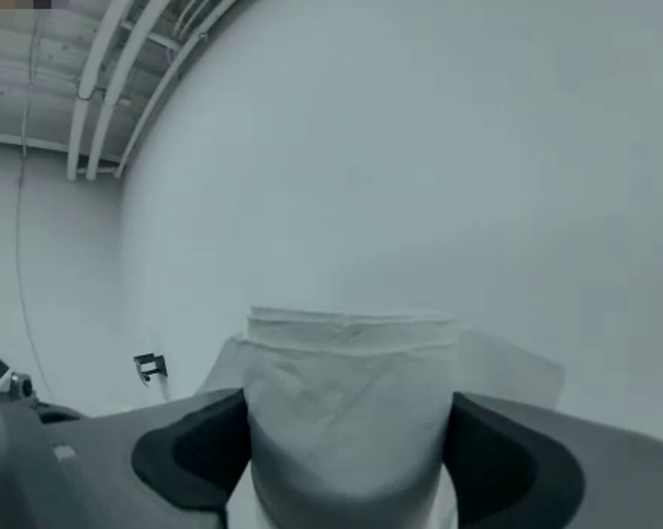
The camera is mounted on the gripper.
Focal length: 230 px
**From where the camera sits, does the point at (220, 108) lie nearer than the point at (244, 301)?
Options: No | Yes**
No

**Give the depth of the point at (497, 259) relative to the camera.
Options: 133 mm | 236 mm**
236 mm

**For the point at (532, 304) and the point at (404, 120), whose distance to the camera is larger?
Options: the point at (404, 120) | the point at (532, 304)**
the point at (404, 120)

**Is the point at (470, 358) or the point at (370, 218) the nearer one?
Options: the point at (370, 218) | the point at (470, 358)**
the point at (470, 358)

